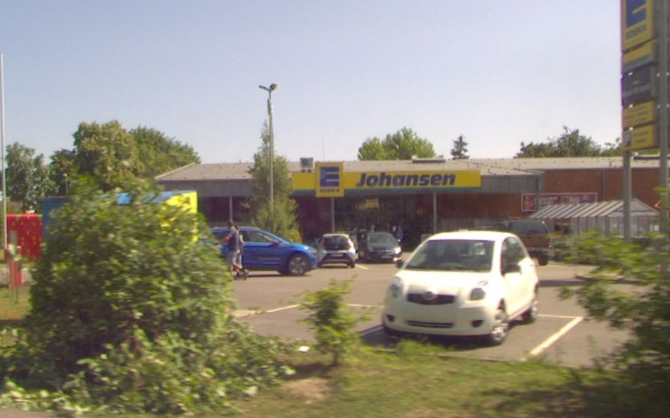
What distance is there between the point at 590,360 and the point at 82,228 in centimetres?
661

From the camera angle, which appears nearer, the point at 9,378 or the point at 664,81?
the point at 9,378

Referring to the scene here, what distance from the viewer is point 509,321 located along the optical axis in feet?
37.1

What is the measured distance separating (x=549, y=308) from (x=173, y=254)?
9168 mm

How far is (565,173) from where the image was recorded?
183ft

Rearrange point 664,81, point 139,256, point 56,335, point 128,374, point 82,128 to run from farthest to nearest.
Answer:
point 82,128 > point 664,81 > point 56,335 > point 139,256 > point 128,374

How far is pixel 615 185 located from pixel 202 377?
171 ft

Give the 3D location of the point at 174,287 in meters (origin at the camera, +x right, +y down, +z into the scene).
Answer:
(-1.89, 0.89, 8.79)

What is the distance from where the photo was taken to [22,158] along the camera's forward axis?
68.0 meters

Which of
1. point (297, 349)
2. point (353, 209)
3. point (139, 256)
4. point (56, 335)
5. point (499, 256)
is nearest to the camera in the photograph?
point (139, 256)

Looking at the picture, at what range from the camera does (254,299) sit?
17.0 metres

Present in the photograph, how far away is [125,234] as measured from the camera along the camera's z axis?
328 inches

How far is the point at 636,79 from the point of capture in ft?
71.4

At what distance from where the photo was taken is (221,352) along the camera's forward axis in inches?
369

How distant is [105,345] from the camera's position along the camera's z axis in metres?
8.27

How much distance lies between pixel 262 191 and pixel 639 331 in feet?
104

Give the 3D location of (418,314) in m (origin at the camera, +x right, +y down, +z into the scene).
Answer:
(1.15, 1.44, 10.85)

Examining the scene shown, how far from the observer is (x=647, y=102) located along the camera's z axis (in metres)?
22.3

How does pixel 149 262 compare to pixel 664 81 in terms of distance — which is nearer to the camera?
pixel 149 262

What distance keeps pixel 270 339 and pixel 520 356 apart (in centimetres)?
337

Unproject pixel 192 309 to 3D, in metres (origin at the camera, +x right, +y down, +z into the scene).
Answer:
(-1.63, 1.10, 8.57)

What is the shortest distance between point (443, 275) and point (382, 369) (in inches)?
92.8
